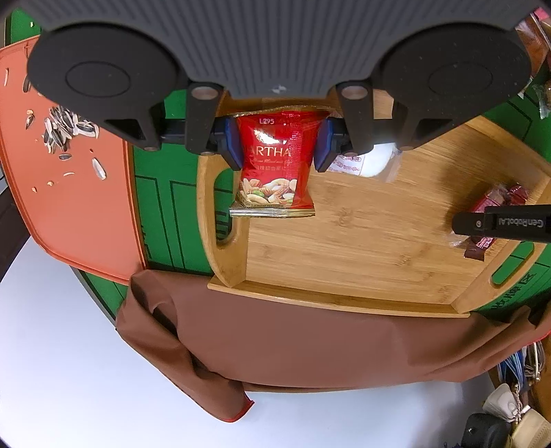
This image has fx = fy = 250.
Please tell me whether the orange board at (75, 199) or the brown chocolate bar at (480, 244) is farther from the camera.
the orange board

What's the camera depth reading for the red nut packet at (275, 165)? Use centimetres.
13.5 cm

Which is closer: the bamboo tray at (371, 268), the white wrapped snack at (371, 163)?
the white wrapped snack

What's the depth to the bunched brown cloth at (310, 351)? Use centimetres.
33.1 cm

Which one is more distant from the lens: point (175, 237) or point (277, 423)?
point (277, 423)

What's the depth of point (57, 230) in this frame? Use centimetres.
28.9 cm

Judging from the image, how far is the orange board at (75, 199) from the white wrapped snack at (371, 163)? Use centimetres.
32.6 cm

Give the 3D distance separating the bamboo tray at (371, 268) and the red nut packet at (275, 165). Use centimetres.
18.0 cm

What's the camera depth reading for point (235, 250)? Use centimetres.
24.9 cm

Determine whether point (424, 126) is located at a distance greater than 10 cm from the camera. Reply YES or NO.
NO

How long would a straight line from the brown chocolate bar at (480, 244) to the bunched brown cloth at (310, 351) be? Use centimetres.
25.9 cm

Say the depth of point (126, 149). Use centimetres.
19.9 cm

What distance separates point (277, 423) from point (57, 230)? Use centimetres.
74.3 cm

